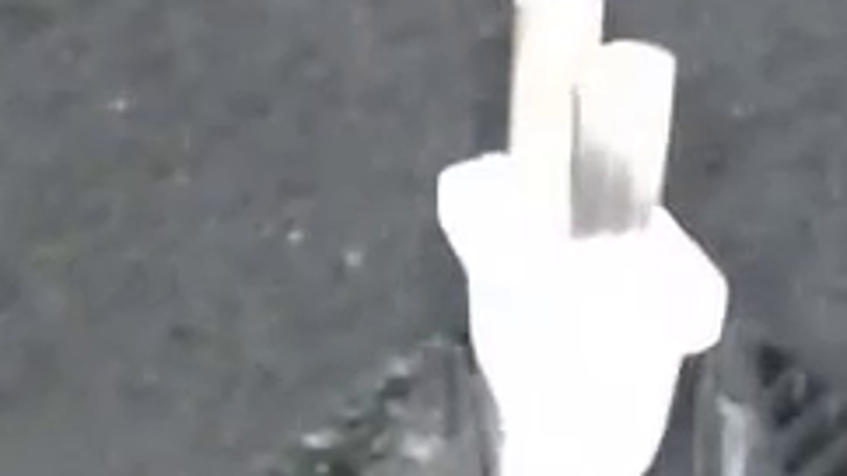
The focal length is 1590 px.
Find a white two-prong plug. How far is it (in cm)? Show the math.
Position in the image: (593, 295)
Endpoints: (473, 340), (723, 314)
Span in pixels = √((723 − 473)² + (340 − 314)²) = 251 px
Real span ≈ 1.8 cm
Depth = focal length × real span ÷ span in pixels = 1590 × 1.8 ÷ 251 = 11.4 cm
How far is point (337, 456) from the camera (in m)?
0.11
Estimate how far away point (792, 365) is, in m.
0.12
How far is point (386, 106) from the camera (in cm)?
11.5
